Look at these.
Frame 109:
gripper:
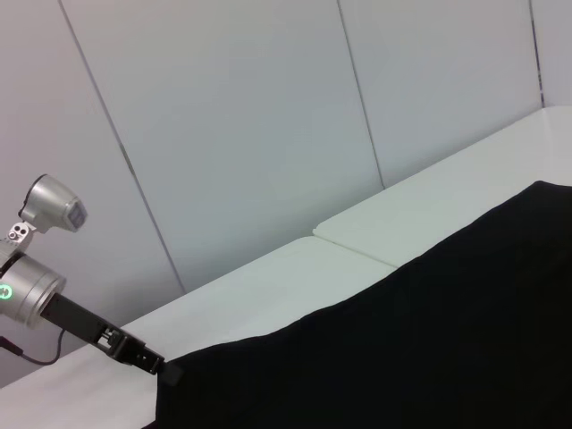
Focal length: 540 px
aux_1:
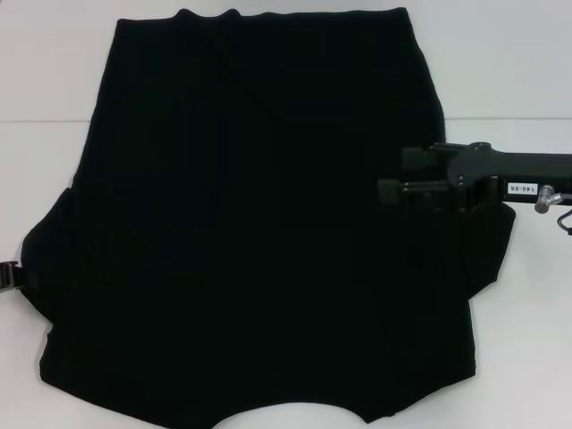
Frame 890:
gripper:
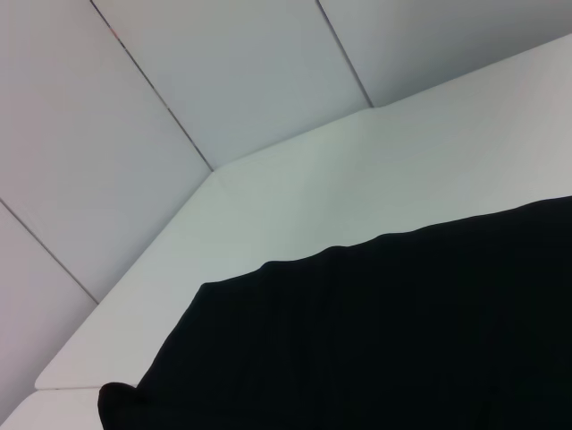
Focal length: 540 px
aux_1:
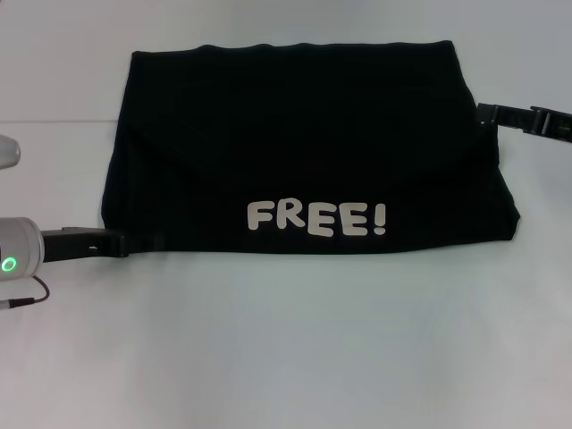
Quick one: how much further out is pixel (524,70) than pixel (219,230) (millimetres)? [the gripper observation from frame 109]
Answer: 187 mm.
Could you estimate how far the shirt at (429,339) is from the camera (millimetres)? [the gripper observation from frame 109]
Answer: 506 mm.
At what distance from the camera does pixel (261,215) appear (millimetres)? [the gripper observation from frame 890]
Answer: 834 mm.
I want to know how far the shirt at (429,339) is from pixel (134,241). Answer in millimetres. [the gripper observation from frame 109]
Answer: 460 mm.
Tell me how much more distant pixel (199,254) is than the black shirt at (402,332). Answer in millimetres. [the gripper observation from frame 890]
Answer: 393 mm.
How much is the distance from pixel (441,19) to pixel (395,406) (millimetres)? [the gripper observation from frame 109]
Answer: 702 mm.
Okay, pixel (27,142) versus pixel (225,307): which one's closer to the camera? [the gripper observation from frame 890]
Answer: Pixel (225,307).
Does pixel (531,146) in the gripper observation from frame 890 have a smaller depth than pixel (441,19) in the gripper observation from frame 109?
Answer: Yes.
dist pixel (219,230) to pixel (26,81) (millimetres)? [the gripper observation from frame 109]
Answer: 330 mm.
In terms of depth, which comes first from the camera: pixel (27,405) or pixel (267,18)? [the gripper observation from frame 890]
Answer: Pixel (27,405).
